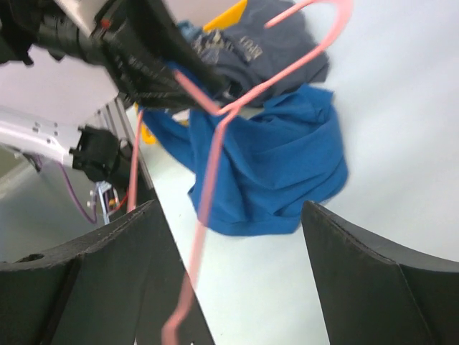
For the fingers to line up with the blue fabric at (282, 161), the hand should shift 83 millimetres right.
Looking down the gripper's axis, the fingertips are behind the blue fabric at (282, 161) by 222 millimetres.
